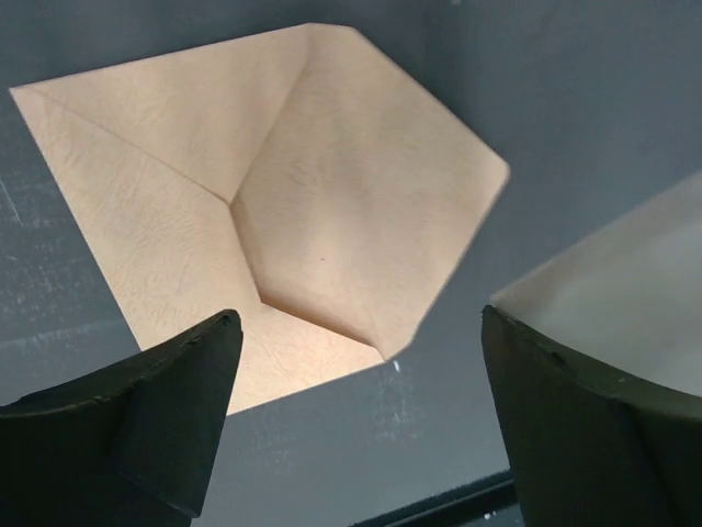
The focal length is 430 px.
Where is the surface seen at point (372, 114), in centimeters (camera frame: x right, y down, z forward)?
(0.7, -6.6, 19.0)

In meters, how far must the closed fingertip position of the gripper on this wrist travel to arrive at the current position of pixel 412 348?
0.104

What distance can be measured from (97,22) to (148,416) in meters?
0.143

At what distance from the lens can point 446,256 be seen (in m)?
0.228

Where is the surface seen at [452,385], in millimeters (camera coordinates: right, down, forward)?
(59, 75, 263)

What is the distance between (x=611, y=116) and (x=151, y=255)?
0.241 meters

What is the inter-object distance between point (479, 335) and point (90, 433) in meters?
0.221

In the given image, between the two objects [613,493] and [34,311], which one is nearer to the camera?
[613,493]

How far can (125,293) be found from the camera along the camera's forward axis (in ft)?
0.616

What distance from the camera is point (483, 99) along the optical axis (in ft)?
0.664

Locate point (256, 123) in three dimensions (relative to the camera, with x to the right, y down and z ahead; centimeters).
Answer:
(-4.2, -5.9, 17.8)

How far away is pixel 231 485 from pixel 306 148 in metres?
0.192

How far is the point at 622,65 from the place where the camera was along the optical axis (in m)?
0.217

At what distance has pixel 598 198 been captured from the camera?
0.798ft

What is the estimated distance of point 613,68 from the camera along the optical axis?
0.216 m

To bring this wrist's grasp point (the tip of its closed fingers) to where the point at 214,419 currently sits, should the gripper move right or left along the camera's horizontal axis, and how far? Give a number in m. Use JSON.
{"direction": "left", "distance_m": 0.042}

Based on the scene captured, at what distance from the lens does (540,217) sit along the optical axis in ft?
0.776

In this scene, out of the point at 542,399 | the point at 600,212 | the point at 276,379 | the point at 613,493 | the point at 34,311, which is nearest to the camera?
the point at 613,493

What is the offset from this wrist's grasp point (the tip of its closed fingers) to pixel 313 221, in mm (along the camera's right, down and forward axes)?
(-21, -39, 51)

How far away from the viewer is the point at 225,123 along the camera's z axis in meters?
0.175

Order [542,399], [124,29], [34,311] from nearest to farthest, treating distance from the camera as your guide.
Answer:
[542,399] < [124,29] < [34,311]

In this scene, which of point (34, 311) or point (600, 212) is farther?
point (600, 212)

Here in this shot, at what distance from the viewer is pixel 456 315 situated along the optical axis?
244 mm

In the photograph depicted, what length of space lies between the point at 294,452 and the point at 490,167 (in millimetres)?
192

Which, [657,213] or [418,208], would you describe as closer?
[418,208]

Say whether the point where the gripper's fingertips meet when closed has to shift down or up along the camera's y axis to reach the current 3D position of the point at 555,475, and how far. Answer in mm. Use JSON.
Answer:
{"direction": "down", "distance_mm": 26}

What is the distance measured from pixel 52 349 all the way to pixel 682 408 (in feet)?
0.729
